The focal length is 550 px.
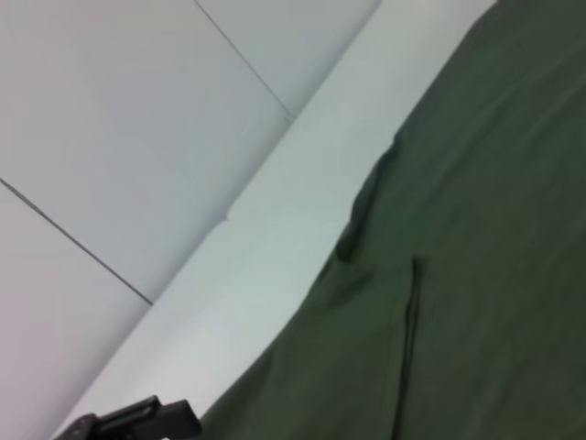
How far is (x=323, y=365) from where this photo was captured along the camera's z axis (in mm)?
411

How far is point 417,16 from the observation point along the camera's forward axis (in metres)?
0.86

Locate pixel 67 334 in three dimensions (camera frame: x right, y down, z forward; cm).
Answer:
(-30.2, 14.6, 73.3)

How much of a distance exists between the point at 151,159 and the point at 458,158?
47.2 centimetres

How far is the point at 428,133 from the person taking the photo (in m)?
0.56

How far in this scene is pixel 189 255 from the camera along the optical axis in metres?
0.83

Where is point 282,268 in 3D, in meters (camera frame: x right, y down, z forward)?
(-0.017, 0.048, 0.584)

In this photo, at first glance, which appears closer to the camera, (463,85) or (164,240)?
(463,85)

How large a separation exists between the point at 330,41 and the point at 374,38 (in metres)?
0.10

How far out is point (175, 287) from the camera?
0.77m

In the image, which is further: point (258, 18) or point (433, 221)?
point (258, 18)

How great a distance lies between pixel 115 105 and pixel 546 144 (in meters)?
0.57

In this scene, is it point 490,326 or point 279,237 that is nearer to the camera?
point 490,326

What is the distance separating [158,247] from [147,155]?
0.13 m

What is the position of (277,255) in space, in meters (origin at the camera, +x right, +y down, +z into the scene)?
(-0.023, 0.036, 0.615)

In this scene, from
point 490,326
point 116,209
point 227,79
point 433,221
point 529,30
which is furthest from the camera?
point 227,79

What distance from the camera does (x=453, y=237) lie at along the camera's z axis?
41.6cm

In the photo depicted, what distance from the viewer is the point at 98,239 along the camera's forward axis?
75.9cm

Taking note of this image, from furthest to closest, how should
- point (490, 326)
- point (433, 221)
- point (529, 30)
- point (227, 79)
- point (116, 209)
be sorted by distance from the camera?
point (227, 79), point (116, 209), point (529, 30), point (433, 221), point (490, 326)

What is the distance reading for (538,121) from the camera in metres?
0.45

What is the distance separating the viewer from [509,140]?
18.02 inches

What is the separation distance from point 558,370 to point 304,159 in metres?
0.53

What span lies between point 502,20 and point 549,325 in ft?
1.44
